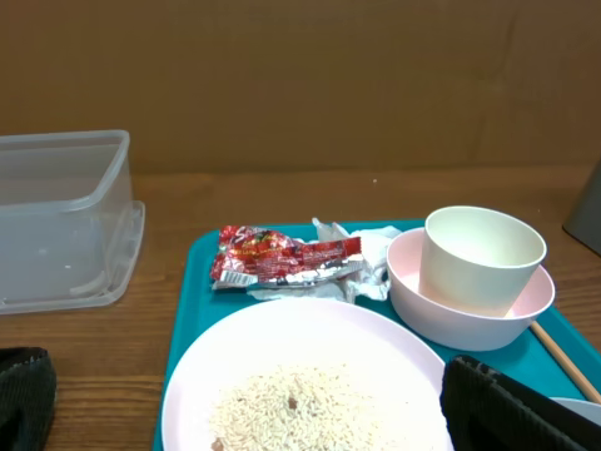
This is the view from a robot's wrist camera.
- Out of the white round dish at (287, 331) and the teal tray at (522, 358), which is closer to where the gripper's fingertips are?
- the white round dish
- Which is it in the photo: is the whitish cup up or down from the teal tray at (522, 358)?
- up
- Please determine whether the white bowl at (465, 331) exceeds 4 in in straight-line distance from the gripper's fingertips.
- yes
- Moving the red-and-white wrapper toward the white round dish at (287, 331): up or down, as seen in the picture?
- down
